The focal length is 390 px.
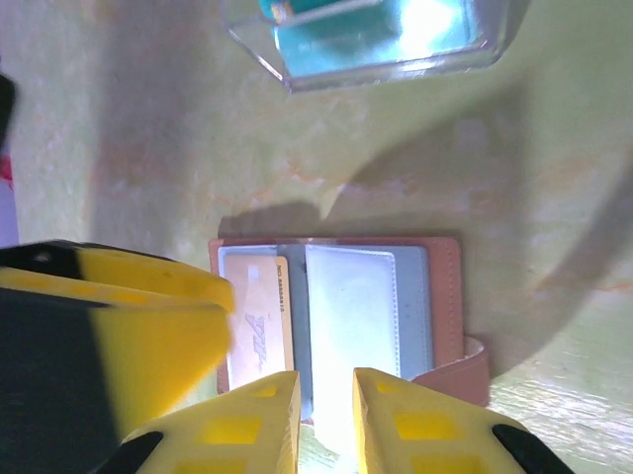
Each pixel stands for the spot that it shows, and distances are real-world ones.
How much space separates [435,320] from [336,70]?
4.75 inches

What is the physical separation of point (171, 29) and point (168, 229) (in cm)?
14.0

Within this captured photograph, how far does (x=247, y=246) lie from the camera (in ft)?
0.728

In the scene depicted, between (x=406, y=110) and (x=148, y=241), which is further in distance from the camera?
(x=148, y=241)

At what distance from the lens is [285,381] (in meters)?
0.083

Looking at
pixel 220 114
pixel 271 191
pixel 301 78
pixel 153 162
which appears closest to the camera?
pixel 301 78

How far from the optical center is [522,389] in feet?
0.481

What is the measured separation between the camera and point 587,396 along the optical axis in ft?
0.440

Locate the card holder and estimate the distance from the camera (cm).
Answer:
(336, 316), 18.1 cm

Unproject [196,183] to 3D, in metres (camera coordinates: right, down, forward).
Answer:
(-0.083, -0.037, 0.260)

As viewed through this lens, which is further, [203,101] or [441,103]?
[203,101]

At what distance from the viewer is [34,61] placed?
42.3 cm

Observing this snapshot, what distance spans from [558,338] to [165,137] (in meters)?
0.266

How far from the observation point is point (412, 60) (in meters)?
0.158

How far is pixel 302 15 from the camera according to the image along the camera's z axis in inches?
5.94

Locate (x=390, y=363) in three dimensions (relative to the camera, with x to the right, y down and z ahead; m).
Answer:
(0.030, 0.054, 0.164)

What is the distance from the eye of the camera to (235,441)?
0.071 metres
